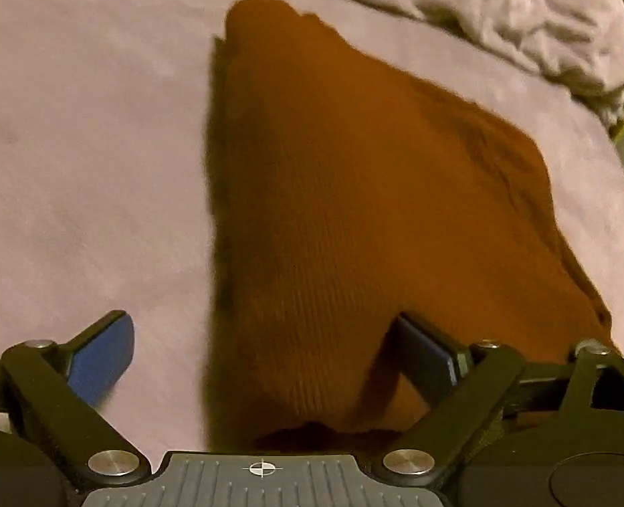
> Which is farther from the spot the photo was taken from, the spot at pixel 59,64 or the spot at pixel 279,216?
The spot at pixel 59,64.
> depth of the spot at pixel 123,64
About 9.7 inches.
> Judging from the image, how far is the spot at pixel 123,64 from the spot at pixel 308,328?
About 7.4 inches.
> depth check: the spot at pixel 114,208 vs the spot at pixel 606,144, which is farther
The spot at pixel 606,144.
